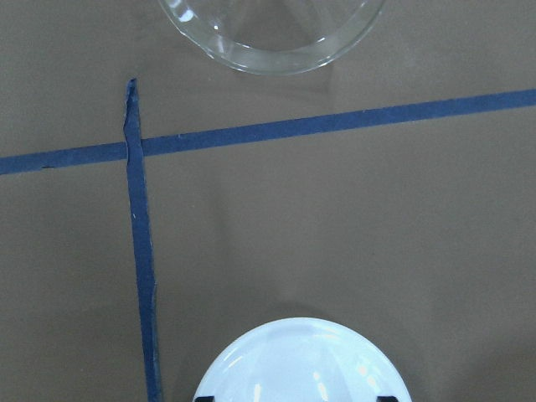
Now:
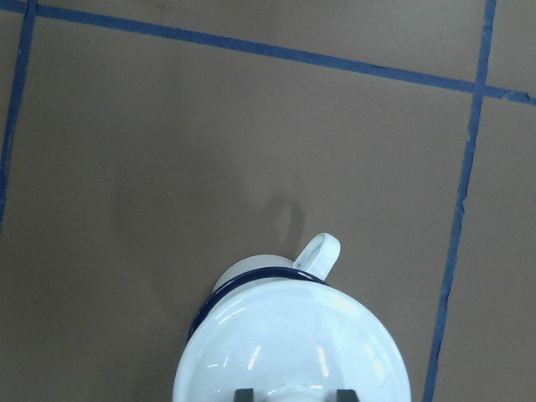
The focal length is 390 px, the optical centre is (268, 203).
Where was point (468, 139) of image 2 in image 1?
out of view
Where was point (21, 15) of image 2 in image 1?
[122, 160]
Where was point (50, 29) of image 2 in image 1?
[172, 168]
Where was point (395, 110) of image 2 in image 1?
out of view
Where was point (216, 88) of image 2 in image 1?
[441, 178]
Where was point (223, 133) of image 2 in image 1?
[476, 243]
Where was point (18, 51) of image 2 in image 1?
[133, 215]
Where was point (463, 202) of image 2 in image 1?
out of view
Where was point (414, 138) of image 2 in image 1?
out of view
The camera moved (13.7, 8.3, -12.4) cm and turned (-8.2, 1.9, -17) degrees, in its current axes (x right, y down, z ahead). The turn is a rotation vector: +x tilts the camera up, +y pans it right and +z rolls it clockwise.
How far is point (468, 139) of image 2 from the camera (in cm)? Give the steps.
In image 1: out of view, so can't triangulate
Depth by eye ~ 35.3 cm
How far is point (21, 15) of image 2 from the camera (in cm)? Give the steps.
In image 1: (122, 160)
Lens distortion: small
Without the rotation = (122, 160) rotated by (8.2, -1.9, 17) degrees = (130, 57)
Disparity in x = 130 - 21 = 109 px
Pixels from centre = 130 - 268 = -138 px
Depth = (focal length * move right - pixels from centre * move ahead) / disparity = (390 * 13.7 - (-138) * (-12.4)) / 109 = (5343 - 1711.2) / 109 = 3631.8 / 109 = 33.3 cm
